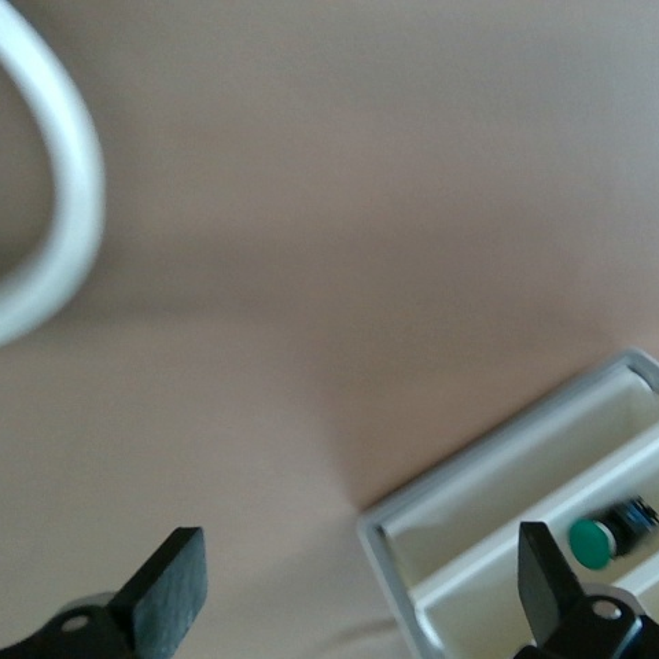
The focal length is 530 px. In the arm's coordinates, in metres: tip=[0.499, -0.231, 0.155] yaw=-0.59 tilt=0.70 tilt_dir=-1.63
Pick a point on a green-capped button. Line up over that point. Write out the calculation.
Green-capped button: pixel (593, 540)
Spot straight below the gripper: (256, 278)
Offset right in the picture ≈ 0.196 m
Offset up in the picture ≈ -0.230 m
Picture right, in the arm's axes = (cos(yaw), sin(yaw)) = (cos(-0.59), sin(-0.59)) = (0.831, -0.556)
Picture up, in the arm's axes = (-sin(yaw), cos(yaw)) = (0.556, 0.831)
Move = offset right · picture right + offset up · picture up = 0.196 · (0.831, -0.556) + (-0.230) · (0.556, 0.831) = (0.035, -0.300) m
Goal = tip + move = (0.499, -0.231) + (0.035, -0.300) = (0.534, -0.531) m
Length of the move = √(0.035² + (-0.300)²) = 0.302 m
Lined up before the move (within 0.02 m)? 0.302 ≥ 0.02, so no
